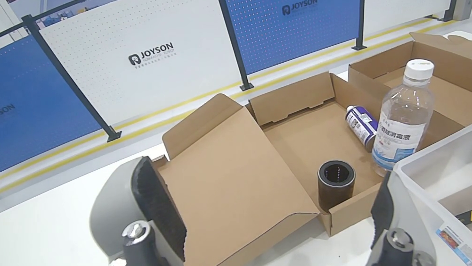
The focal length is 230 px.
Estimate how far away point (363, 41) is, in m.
2.730
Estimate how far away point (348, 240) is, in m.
0.316
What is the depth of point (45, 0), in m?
1.997
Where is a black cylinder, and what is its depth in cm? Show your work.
Position in the image: (337, 183)
Endpoints: (317, 186), (353, 186)
Size in the image = 353 − 317 = 36 px
Physical size ≈ 4.8 cm
Depth = focal length × physical size / size in the image = 230 × 4.8 / 36 = 30.7 cm
